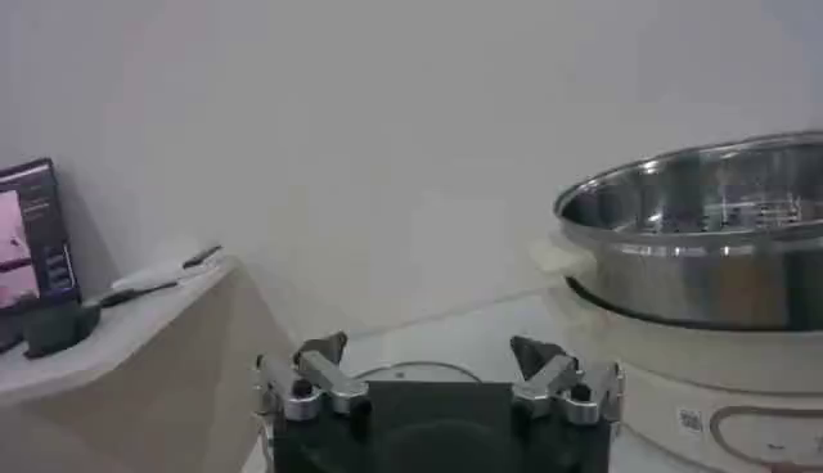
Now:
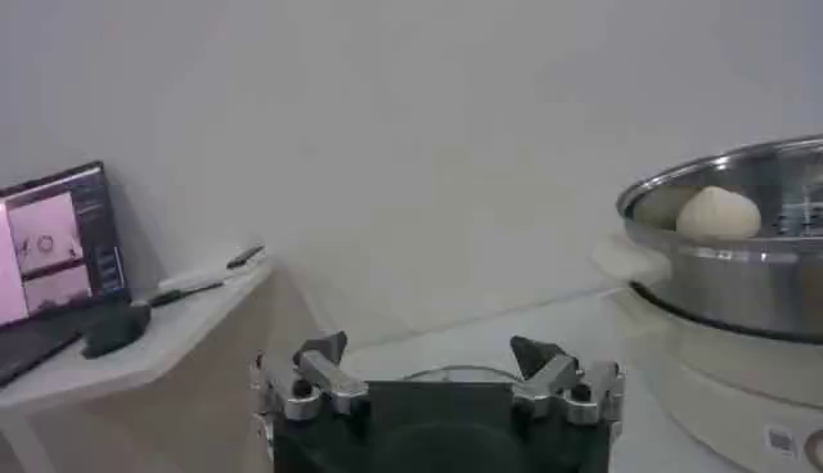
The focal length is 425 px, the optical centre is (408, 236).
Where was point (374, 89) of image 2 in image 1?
[332, 90]
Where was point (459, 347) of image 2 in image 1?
[416, 344]
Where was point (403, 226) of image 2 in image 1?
[361, 226]
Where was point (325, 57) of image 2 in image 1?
[283, 57]
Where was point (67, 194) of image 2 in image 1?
[12, 193]
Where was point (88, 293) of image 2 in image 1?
[35, 294]
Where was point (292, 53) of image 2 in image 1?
[250, 53]
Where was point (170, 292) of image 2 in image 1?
[123, 292]
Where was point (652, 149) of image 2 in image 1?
[598, 153]
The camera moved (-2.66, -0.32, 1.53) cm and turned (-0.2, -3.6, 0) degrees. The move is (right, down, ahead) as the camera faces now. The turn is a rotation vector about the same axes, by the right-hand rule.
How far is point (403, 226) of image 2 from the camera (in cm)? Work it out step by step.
Same point in image 1: (361, 226)
Lens distortion: small
With the camera's turn undone = (361, 226) rotated by (0.2, 3.6, 0) degrees = (388, 225)
Parallax in x = 388 − 403 = -15 px
Pixels from centre = 388 − 408 = -20 px
Depth = (focal length × move right − pixels from centre × move ahead) ÷ parallax = (425 × (-2.66) − (-20) × 1.53) ÷ (-15) = (-1130.5 − (-30.6)) ÷ (-15) = -1099.9 ÷ (-15) = 73.3 cm
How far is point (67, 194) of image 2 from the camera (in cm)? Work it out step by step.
Same point in image 1: (12, 193)
Lens distortion: small
With the camera's turn undone = (12, 193) rotated by (0.2, 3.6, 0) degrees = (59, 194)
Parallax in x = 59 − 67 = -8 px, too small to triangulate
Depth ≈ 73.9 cm
